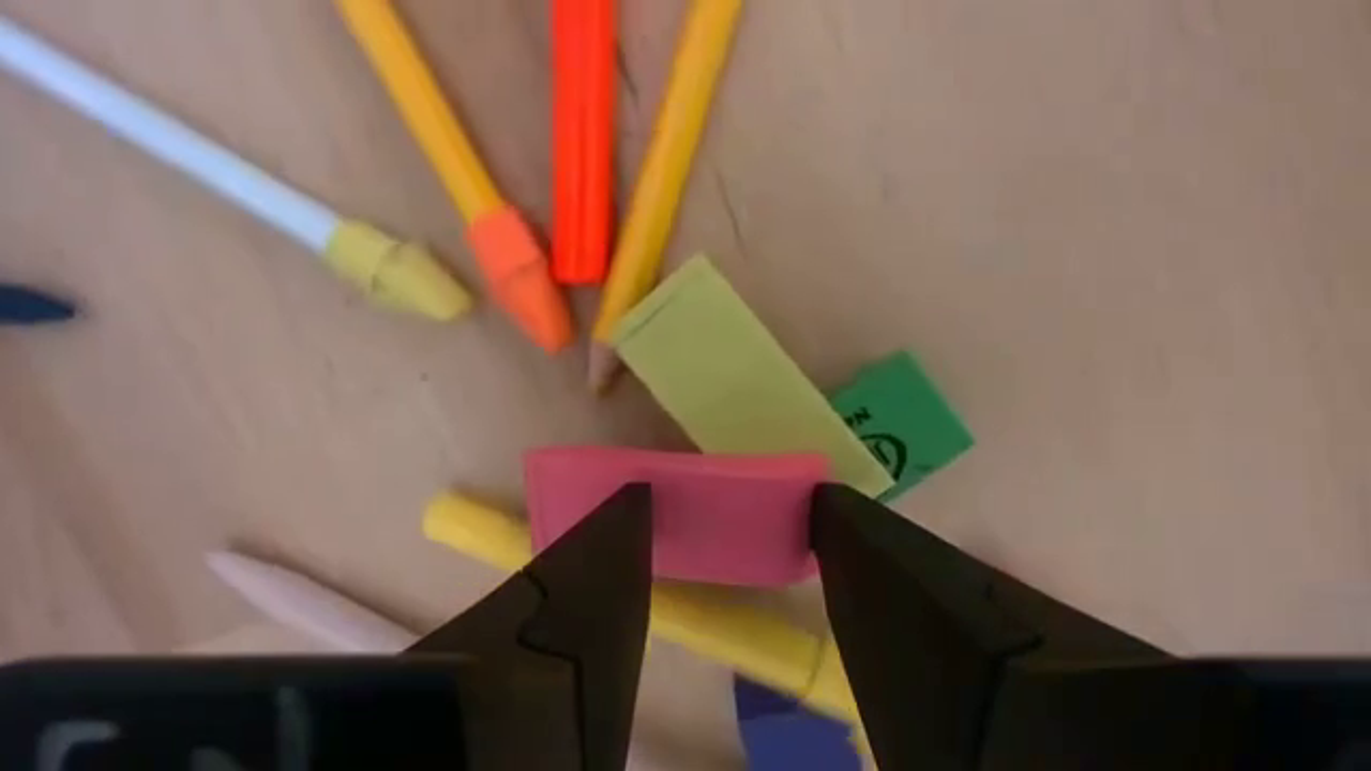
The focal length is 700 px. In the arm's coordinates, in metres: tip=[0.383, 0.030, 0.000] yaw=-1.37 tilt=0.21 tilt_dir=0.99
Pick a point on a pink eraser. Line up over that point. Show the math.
Pink eraser: at (675, 515)
Where the gripper would land: (747, 505)
Gap right in the picture ~ -0.010 m
Gap up in the picture ~ 0.001 m
Picture right, in the arm's axes = (cos(yaw), sin(yaw)) = (cos(-1.37), sin(-1.37)) = (0.199, -0.980)
Picture up, in the arm's axes = (-sin(yaw), cos(yaw)) = (0.980, 0.199)
Move = gap right * picture right + gap up * picture up = -0.010 * (0.199, -0.980) + 0.001 * (0.980, 0.199) = (-0.001, 0.010) m
Goal = tip + move = (0.383, 0.030) + (-0.001, 0.010) = (0.382, 0.040) m
Distance to move = sqrt((-0.001)**2 + 0.010**2) = 0.010 m
Lined up already (within 0.02 m)? 0.010 < 0.02, so yes
